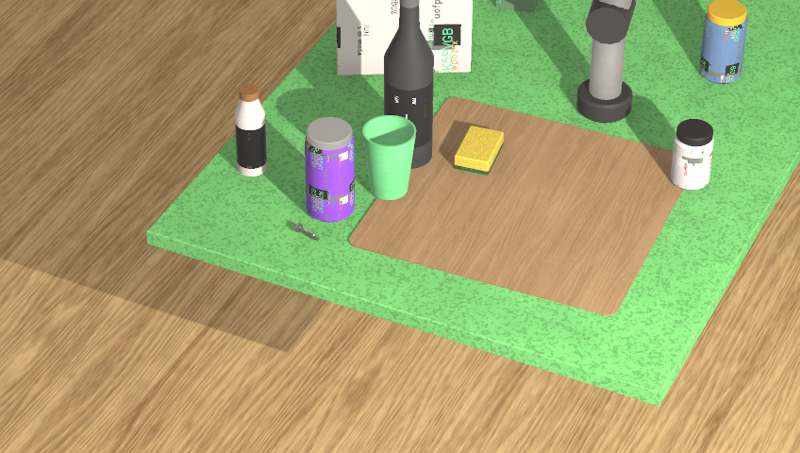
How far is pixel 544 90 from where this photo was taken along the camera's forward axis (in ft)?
12.511

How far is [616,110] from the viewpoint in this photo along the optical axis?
12.228 ft

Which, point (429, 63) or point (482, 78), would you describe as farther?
point (482, 78)

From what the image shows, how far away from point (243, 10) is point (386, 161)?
2195mm

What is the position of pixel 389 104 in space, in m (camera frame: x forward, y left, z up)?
(3.580, 0.017, 0.188)

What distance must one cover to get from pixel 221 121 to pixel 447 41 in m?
1.556

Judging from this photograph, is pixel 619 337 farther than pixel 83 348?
No

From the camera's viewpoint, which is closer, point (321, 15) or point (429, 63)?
point (429, 63)

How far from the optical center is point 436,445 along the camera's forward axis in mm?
4467

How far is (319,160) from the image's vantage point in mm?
3462

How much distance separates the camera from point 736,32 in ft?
12.344

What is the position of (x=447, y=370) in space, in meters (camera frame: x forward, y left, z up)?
(4.635, -0.095, -0.286)

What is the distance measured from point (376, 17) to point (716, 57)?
557 mm

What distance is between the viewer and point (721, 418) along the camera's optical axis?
453.1cm

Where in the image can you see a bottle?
(250,132)

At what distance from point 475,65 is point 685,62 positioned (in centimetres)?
35.1

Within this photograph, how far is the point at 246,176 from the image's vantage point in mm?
3628

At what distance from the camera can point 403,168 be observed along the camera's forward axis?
3.540 meters
